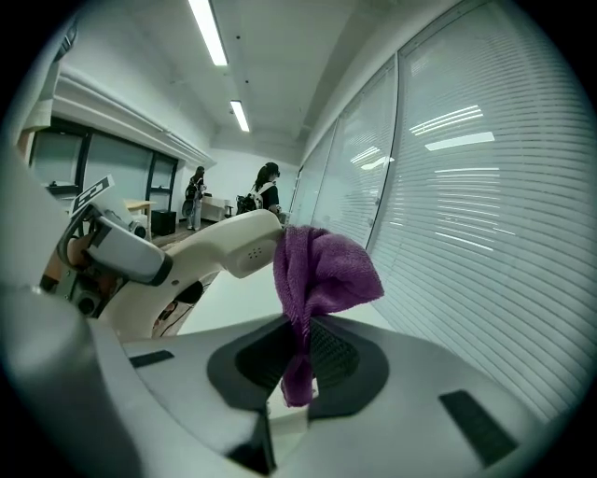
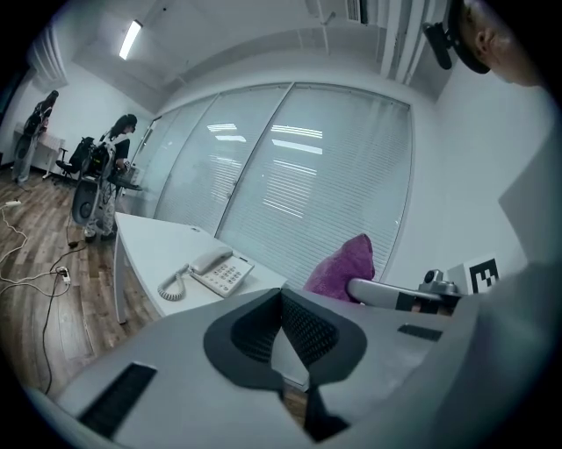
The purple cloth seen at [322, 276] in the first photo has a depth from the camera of ten centimetres.
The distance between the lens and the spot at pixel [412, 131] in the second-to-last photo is forty-three centimetres.
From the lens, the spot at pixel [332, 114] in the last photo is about seventy-nine centimetres away.
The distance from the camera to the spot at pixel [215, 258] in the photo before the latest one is ten centimetres.
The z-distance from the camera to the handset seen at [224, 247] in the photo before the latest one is ten centimetres.
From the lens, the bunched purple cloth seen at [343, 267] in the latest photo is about fourteen centimetres away.
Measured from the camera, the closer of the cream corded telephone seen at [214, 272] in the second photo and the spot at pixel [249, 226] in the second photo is the cream corded telephone seen at [214, 272] in the second photo.
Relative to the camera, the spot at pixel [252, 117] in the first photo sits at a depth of two hundred ninety-nine centimetres.
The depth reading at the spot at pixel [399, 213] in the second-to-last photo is fifty centimetres.
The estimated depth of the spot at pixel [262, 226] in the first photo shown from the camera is eleven centimetres.
